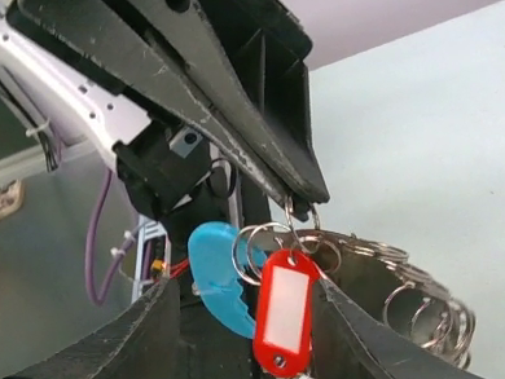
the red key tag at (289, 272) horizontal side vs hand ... right
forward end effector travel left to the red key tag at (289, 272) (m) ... 0.013
